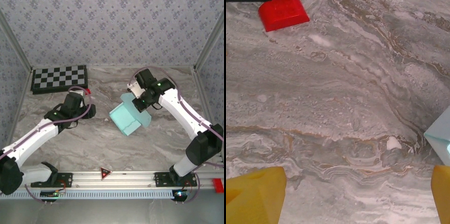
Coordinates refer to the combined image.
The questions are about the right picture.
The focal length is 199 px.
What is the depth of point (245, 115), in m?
0.24
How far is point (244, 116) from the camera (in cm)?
23.5
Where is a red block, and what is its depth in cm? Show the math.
Location: (283, 13)
Edge pixels: (261, 18), (302, 7)
Span in the image = sqrt((302 - 261)^2 + (18 - 7)^2) = 42 px
Physical span ≈ 5.9 cm
Distance = focal length * physical span / span in the image = 199 * 5.9 / 42 = 28.0 cm
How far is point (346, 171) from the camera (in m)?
0.25
